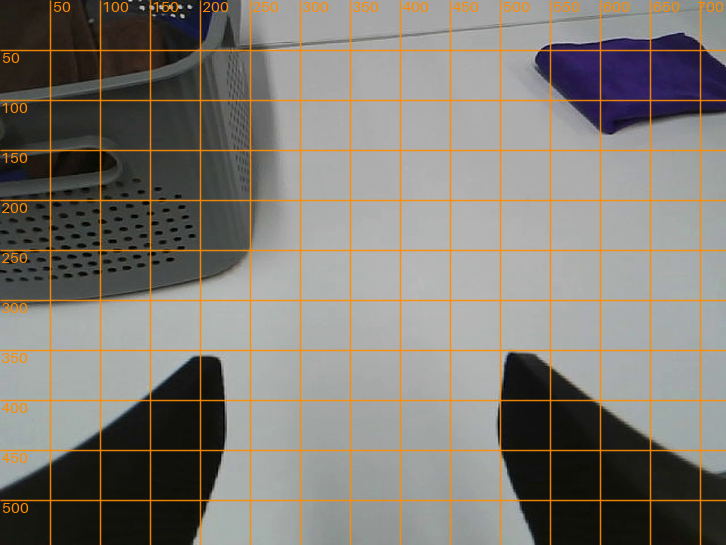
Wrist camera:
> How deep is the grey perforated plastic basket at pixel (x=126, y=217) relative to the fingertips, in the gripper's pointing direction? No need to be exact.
10 inches or so.
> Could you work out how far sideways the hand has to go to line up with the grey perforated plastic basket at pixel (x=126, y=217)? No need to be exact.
Maybe 6 inches to the left.
